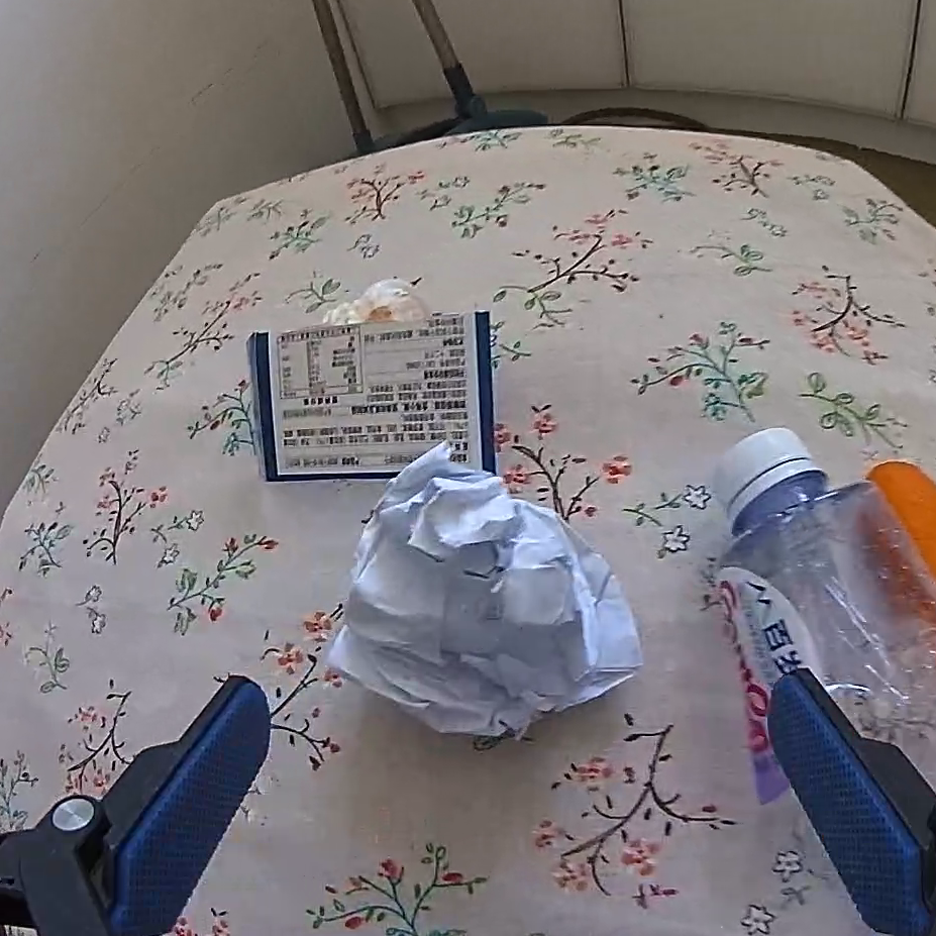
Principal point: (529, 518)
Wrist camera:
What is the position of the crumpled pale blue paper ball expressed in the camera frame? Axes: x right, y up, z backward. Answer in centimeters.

(-0.9, -2.3, -14.3)

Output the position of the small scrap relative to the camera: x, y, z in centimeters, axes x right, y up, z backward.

(-5.5, 8.0, -22.8)

